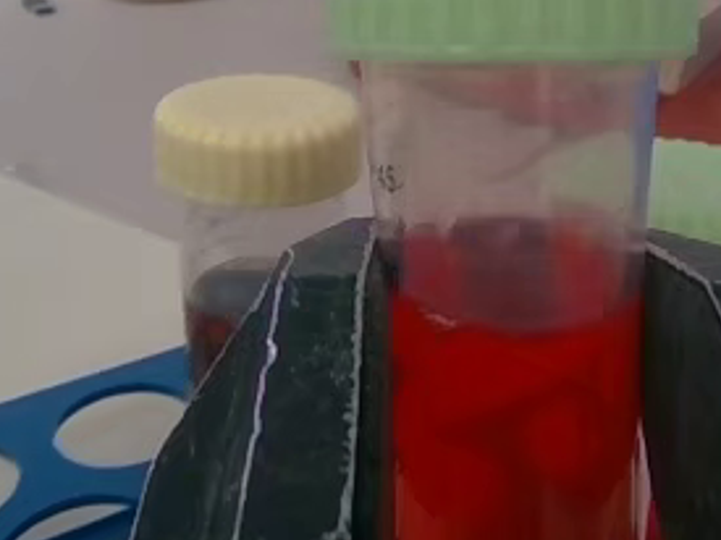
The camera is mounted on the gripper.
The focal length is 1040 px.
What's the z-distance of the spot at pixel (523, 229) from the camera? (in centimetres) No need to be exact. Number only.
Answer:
8
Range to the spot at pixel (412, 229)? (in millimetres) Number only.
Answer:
86
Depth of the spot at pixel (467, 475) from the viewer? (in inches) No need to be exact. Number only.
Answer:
4
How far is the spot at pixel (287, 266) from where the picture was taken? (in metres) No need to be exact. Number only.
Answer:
0.09
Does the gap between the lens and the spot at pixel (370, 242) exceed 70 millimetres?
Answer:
Yep.
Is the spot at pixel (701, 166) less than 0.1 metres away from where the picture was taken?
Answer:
Nope.
